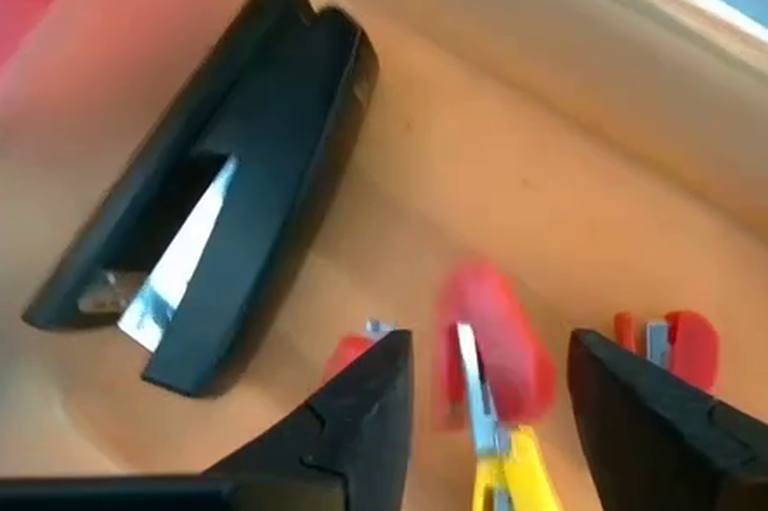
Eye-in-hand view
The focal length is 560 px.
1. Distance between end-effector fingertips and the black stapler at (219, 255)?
Around 3.3 in to the black stapler at (219, 255).
